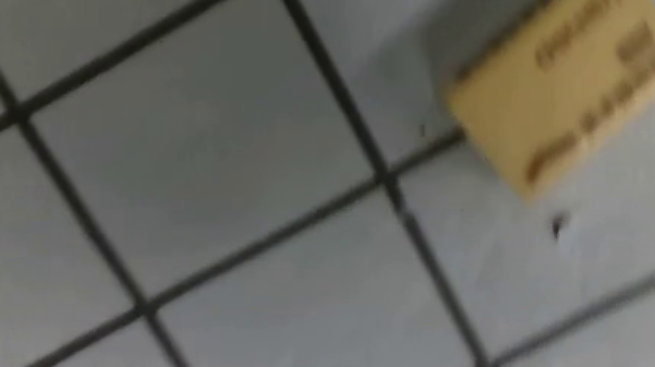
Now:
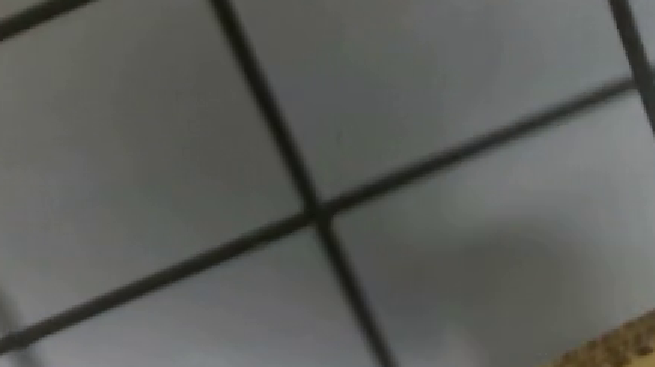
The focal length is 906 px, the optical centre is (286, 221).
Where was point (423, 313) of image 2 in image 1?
[375, 46]
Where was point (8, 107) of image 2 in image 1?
out of view
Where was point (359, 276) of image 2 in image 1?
[314, 17]
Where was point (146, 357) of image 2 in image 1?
[137, 114]
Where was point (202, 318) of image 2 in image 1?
[181, 72]
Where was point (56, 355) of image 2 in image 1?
[58, 120]
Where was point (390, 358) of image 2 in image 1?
[351, 92]
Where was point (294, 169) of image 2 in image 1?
out of view
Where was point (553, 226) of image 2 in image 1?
out of view
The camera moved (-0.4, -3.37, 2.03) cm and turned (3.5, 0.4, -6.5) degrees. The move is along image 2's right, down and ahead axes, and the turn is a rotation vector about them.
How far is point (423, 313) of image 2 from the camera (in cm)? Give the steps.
Match in image 1: (375, 46)
Lens distortion: small
Corrected for the turn = (375, 46) rotated by (-3.5, -0.4, 6.5) degrees = (384, 113)
Disparity in y = 113 - 313 = -200 px
Pixels from centre = 113 - 221 = -108 px
Depth = (focal length × move down - pixels from centre × move ahead) / disparity = (906 × (-3.37) - (-108) × 2.03) / (-200) = (-3053.22 - (-219.24)) / (-200) = -2833.98 / (-200) = 14.2 cm
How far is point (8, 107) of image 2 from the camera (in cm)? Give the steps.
Match in image 1: out of view, so can't triangulate
Estimated depth ≈ 13.2 cm
